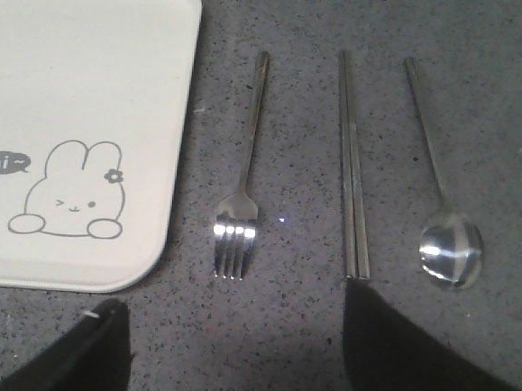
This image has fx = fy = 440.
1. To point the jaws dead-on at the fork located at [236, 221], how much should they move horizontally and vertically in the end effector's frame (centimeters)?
left 0.1 cm / down 3.3 cm
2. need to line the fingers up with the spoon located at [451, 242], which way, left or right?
right
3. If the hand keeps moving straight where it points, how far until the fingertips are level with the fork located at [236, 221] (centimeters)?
~15.2 cm
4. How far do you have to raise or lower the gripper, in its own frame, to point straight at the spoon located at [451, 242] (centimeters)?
down 4.2 cm
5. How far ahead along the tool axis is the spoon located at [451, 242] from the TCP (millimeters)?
~142 mm
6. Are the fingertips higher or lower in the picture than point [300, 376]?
higher
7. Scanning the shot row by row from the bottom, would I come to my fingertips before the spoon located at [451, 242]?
yes
